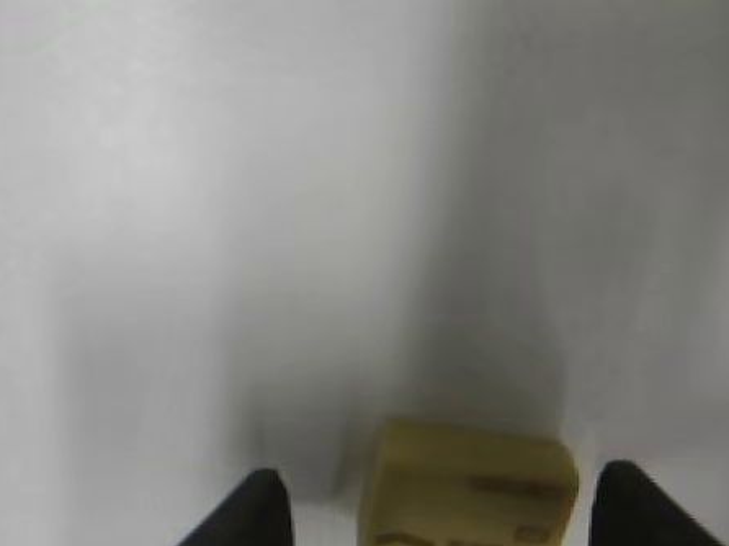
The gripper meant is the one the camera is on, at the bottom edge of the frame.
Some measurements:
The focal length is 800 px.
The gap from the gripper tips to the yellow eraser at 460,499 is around 0.5 cm.
